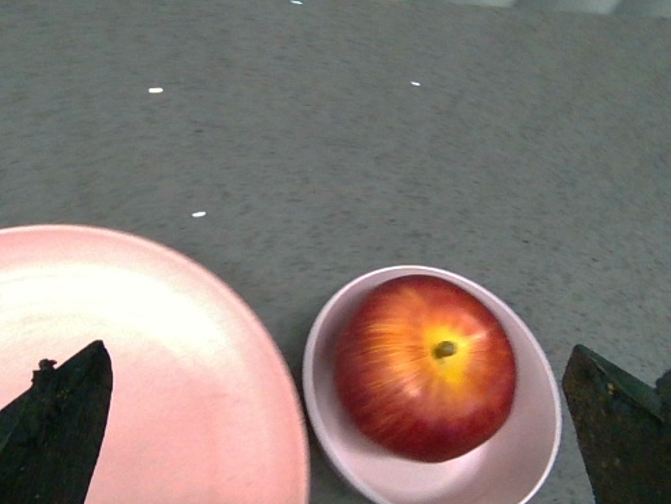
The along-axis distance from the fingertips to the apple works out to 8.3 centimetres.
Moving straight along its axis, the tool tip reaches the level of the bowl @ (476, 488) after 8.0 centimetres.
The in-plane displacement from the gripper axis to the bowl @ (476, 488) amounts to 7.6 centimetres right and 14.1 centimetres down.
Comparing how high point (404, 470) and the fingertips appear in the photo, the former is lower.
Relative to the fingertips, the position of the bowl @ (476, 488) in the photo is lower.
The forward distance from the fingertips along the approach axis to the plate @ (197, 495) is 7.5 centimetres.
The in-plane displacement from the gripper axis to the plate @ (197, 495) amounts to 4.7 centimetres left and 13.8 centimetres down.
